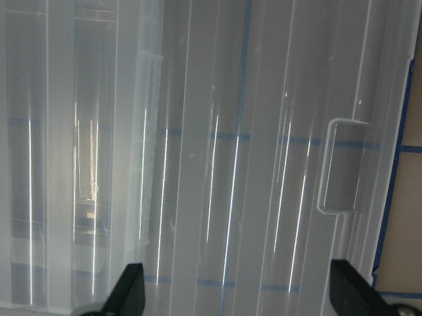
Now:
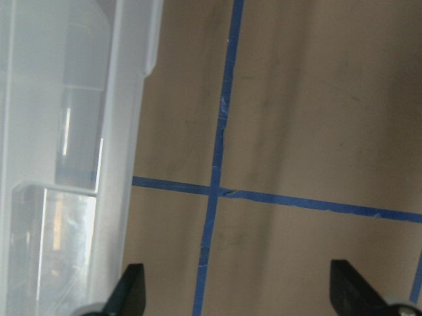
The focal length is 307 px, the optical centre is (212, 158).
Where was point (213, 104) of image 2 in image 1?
[235, 74]
